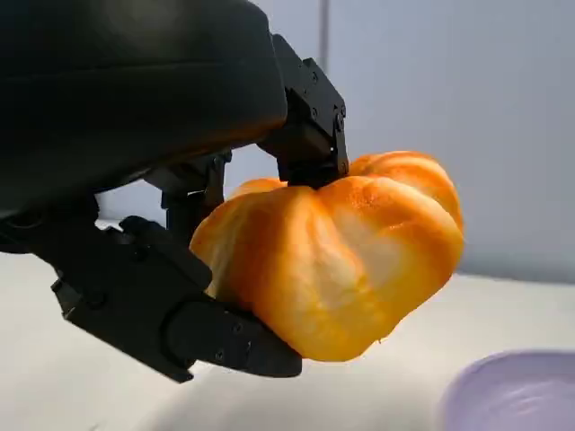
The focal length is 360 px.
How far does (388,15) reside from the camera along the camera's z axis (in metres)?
0.36

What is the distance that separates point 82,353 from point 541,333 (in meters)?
0.35

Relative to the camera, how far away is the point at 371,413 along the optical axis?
0.20 m

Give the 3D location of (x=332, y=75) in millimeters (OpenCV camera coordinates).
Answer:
(45, -156, 389)

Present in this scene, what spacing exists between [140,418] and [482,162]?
0.38 meters

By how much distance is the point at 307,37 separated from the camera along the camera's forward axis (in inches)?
15.20

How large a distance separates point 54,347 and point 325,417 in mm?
196

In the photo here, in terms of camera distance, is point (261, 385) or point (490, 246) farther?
point (490, 246)

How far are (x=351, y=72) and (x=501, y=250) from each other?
0.857 feet

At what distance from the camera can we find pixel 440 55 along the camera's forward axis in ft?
1.17

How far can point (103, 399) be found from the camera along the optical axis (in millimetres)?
201

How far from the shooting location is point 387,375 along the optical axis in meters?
0.23

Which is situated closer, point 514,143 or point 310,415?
point 310,415

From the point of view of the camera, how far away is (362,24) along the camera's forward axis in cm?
36.7

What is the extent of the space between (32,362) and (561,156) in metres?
0.49

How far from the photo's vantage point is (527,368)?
0.21 m

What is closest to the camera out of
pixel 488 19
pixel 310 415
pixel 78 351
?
pixel 310 415

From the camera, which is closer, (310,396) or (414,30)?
(310,396)

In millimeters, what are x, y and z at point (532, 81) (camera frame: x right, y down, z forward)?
(236, -134, 344)

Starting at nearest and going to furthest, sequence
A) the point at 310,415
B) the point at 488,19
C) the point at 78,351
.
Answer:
1. the point at 310,415
2. the point at 78,351
3. the point at 488,19

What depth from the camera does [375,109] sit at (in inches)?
15.23

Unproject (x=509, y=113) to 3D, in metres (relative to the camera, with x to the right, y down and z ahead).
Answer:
(0.221, -0.106, 0.356)

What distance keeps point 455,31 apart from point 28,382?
0.45 metres
